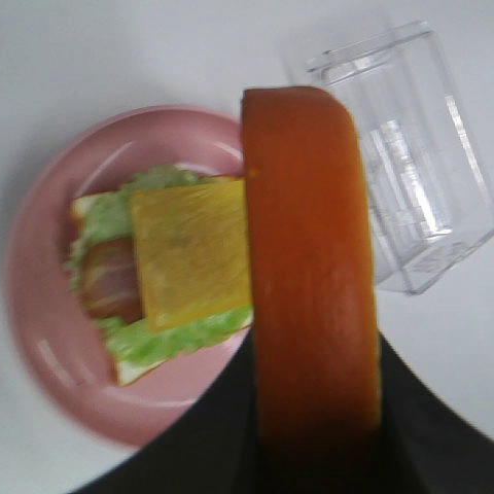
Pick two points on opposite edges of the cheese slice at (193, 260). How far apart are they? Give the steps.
Physical span ~ 7.8 cm
Opposite edges: (186, 187), (200, 318)
Span in the image = sqrt((200 - 186)**2 + (318 - 187)**2) = 132 px
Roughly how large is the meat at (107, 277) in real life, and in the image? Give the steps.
Physical span ~ 4.0 cm
Opposite edges: (103, 243), (113, 315)
Span in the image = sqrt((113 - 103)**2 + (315 - 243)**2) = 73 px
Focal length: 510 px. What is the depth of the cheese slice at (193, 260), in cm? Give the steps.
Distance from the camera = focal length * physical span / span in the image = 510 * 7.8 / 132 = 30.1 cm
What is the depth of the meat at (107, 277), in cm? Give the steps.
Distance from the camera = focal length * physical span / span in the image = 510 * 4.0 / 73 = 27.9 cm
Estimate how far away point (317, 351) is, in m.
0.072
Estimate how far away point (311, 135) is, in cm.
7.7
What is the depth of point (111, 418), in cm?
29.2
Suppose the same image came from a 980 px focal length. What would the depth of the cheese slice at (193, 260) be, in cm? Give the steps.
Distance from the camera = focal length * physical span / span in the image = 980 * 7.8 / 132 = 57.9 cm
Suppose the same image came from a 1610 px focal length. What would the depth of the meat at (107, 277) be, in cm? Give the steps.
Distance from the camera = focal length * physical span / span in the image = 1610 * 4.0 / 73 = 88.2 cm
